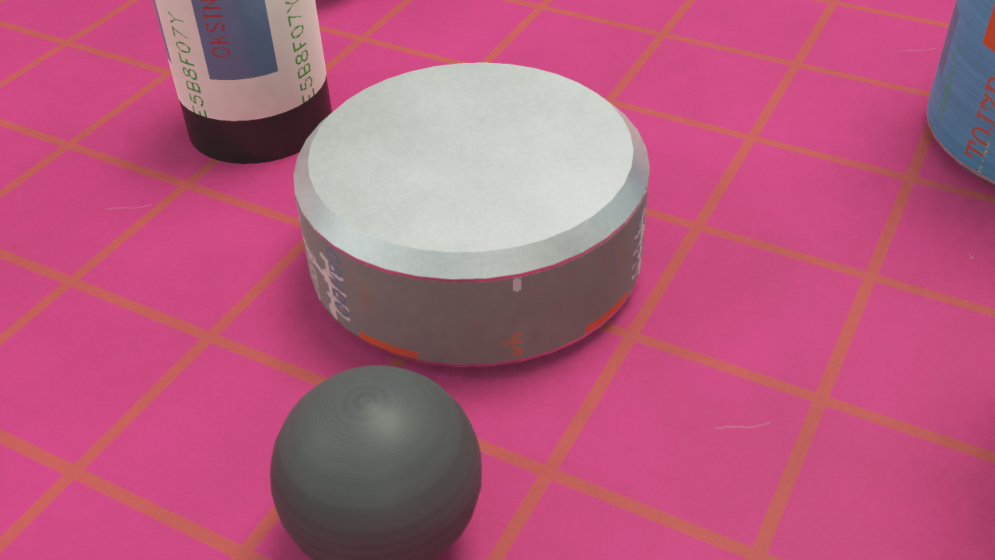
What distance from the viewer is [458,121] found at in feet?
0.865

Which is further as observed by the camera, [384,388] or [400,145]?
[400,145]

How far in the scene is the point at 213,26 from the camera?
28.3 cm

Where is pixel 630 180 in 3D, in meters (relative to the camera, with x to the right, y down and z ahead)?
(0.030, -0.023, 0.246)

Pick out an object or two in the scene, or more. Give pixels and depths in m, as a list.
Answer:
- ball (375, 467): 0.185 m

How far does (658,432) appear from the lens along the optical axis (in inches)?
9.24

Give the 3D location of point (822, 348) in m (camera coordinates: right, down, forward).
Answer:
(0.076, 0.016, 0.252)

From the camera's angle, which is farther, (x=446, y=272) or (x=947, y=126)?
(x=947, y=126)

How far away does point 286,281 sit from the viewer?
275mm

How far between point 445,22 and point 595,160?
0.142m

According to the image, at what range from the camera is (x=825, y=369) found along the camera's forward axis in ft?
0.809

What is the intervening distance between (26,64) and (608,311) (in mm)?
226

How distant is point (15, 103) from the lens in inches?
13.44

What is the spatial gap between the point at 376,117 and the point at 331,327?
5.3 centimetres

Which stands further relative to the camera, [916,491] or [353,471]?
[916,491]

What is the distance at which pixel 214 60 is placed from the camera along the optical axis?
0.952ft

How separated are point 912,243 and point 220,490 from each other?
0.597 ft

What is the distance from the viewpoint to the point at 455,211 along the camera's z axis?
237mm
